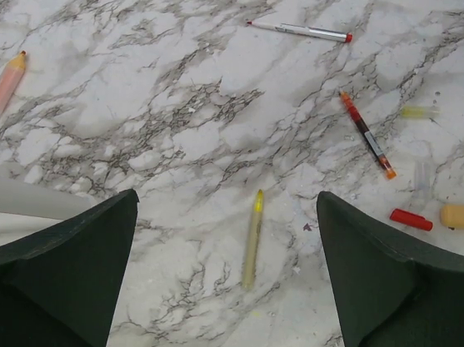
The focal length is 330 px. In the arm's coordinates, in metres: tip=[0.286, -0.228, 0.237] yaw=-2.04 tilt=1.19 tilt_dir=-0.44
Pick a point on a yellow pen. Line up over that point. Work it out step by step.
Yellow pen: at (253, 239)
Where the gripper would land: (248, 235)
Error right in the picture ≈ 0.005 m
Error up in the picture ≈ -0.004 m
Picture right, in the arm's axes = (cos(yaw), sin(yaw)) = (cos(-2.04), sin(-2.04)) = (-0.452, -0.892)
Picture up, in the arm's axes = (-sin(yaw), cos(yaw)) = (0.892, -0.452)
Move = error right · picture right + error up · picture up = 0.005 · (-0.452, -0.892) + (-0.004) · (0.892, -0.452) = (-0.006, -0.003) m
Target = tip + move = (0.286, -0.228) + (-0.006, -0.003) = (0.280, -0.231) m
Length of the move = √((-0.006)² + (-0.003)²) = 0.007 m
Lined up before moving (within 0.02 m)? 0.007 < 0.02, so yes
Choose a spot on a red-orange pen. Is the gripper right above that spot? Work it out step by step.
Red-orange pen: at (367, 135)
Where the gripper would land: (248, 235)
Error right in the picture ≈ 0.137 m
Error up in the picture ≈ 0.110 m
Picture right, in the arm's axes = (cos(yaw), sin(yaw)) = (cos(-2.04), sin(-2.04)) = (-0.452, -0.892)
Picture up, in the arm's axes = (-sin(yaw), cos(yaw)) = (0.892, -0.452)
Move = error right · picture right + error up · picture up = 0.137 · (-0.452, -0.892) + 0.110 · (0.892, -0.452) = (0.036, -0.172) m
Target = tip + move = (0.286, -0.228) + (0.036, -0.172) = (0.322, -0.400) m
Length of the move = √(0.036² + (-0.172)²) = 0.176 m
Lined up (within 0.02 m)? 0.176 ≥ 0.02, so no
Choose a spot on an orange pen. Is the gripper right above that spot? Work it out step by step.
Orange pen: at (6, 85)
Where the gripper would land: (248, 235)
Error right in the picture ≈ -0.315 m
Error up in the picture ≈ 0.192 m
Picture right, in the arm's axes = (cos(yaw), sin(yaw)) = (cos(-2.04), sin(-2.04)) = (-0.452, -0.892)
Picture up, in the arm's axes = (-sin(yaw), cos(yaw)) = (0.892, -0.452)
Move = error right · picture right + error up · picture up = -0.315 · (-0.452, -0.892) + 0.192 · (0.892, -0.452) = (0.314, 0.194) m
Target = tip + move = (0.286, -0.228) + (0.314, 0.194) = (0.600, -0.034) m
Length of the move = √(0.314² + 0.194²) = 0.369 m
Lined up (within 0.02 m)? 0.369 ≥ 0.02, so no
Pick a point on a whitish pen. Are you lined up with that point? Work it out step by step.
Whitish pen: at (299, 31)
Where the gripper would land: (248, 235)
Error right in the picture ≈ 0.067 m
Error up in the picture ≈ 0.252 m
Picture right, in the arm's axes = (cos(yaw), sin(yaw)) = (cos(-2.04), sin(-2.04)) = (-0.452, -0.892)
Picture up, in the arm's axes = (-sin(yaw), cos(yaw)) = (0.892, -0.452)
Move = error right · picture right + error up · picture up = 0.067 · (-0.452, -0.892) + 0.252 · (0.892, -0.452) = (0.195, -0.174) m
Target = tip + move = (0.286, -0.228) + (0.195, -0.174) = (0.481, -0.402) m
Length of the move = √(0.195² + (-0.174)²) = 0.261 m
Lined up (within 0.02 m)? 0.261 ≥ 0.02, so no
